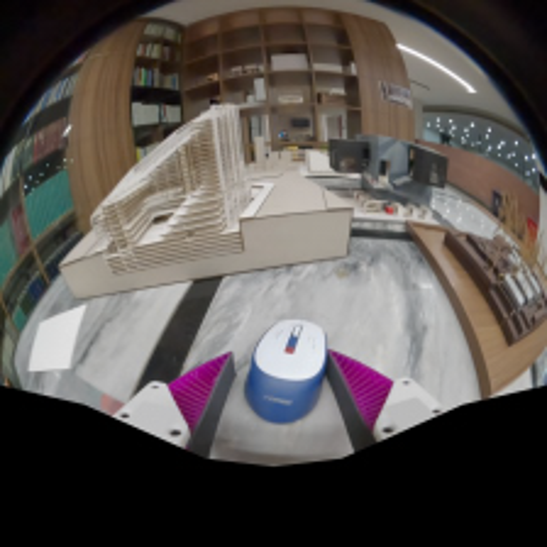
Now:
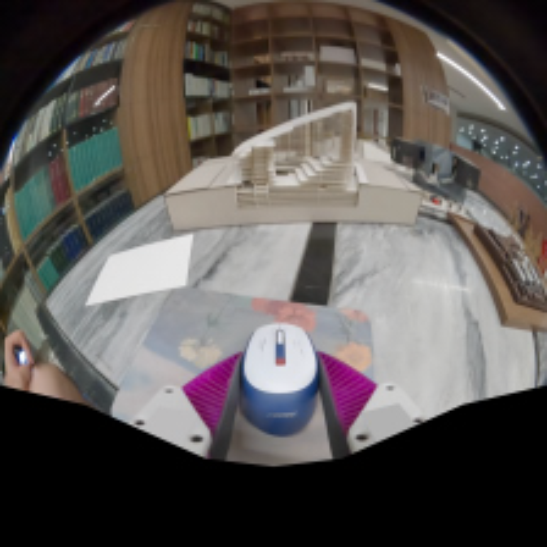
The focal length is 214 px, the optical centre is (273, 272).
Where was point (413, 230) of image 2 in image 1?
[343, 266]
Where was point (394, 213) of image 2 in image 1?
[308, 248]
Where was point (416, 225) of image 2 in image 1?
[348, 257]
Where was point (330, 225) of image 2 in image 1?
[215, 281]
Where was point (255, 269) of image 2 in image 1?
[112, 356]
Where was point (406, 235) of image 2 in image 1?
[327, 278]
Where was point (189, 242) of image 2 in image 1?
[80, 315]
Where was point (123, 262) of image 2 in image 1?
[44, 332]
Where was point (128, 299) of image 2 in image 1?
[44, 372]
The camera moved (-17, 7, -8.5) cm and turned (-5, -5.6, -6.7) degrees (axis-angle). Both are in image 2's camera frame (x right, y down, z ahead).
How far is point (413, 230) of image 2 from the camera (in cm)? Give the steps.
Match in image 1: (343, 266)
Lens distortion: too large to triangulate
Depth by eye: about 39.6 cm
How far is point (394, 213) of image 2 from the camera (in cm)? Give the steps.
Match in image 1: (308, 248)
Lens distortion: too large to triangulate
Depth by eye: about 39.6 cm
